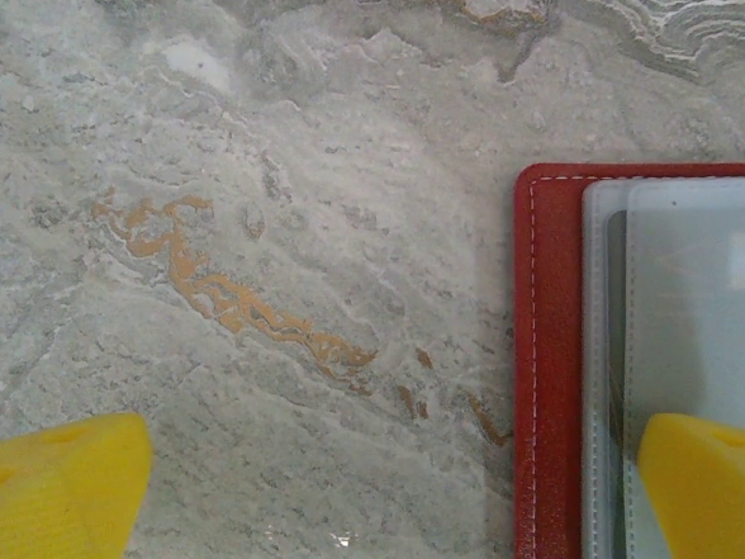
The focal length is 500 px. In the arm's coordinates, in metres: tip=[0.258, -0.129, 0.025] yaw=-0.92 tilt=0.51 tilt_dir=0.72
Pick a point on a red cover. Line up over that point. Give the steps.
Red cover: pixel (549, 192)
Spot straight below the gripper: (396, 424)
Error right in the image ≈ 0.032 m
Error up in the image ≈ 0.049 m
Image right, in the arm's axes = (cos(yaw), sin(yaw)) = (cos(-0.92), sin(-0.92)) = (0.606, -0.796)
Image up, in the arm's axes = (-sin(yaw), cos(yaw)) = (0.796, 0.606)
Move = error right × image right + error up × image up = 0.032 × (0.606, -0.796) + 0.049 × (0.796, 0.606) = (0.058, 0.004) m
Goal = tip + move = (0.258, -0.129) + (0.058, 0.004) = (0.316, -0.125) m
Distance to move = √(0.058² + 0.004²) = 0.058 m
Lined up to begin with (within 0.02 m)? 0.058 ≥ 0.02, so no
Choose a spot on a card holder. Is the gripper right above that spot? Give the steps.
Card holder: pixel (706, 238)
Spot straight below the gripper: (396, 424)
Error right in the image ≈ 0.060 m
Error up in the image ≈ 0.038 m
Image right, in the arm's axes = (cos(yaw), sin(yaw)) = (cos(-0.92), sin(-0.92)) = (0.606, -0.796)
Image up, in the arm's axes = (-sin(yaw), cos(yaw)) = (0.796, 0.606)
Move = error right × image right + error up × image up = 0.060 × (0.606, -0.796) + 0.038 × (0.796, 0.606) = (0.067, -0.025) m
Goal = tip + move = (0.258, -0.129) + (0.067, -0.025) = (0.325, -0.154) m
Distance to move = √(0.067² + (-0.025)²) = 0.072 m
Lined up (within 0.02 m)? 0.072 ≥ 0.02, so no
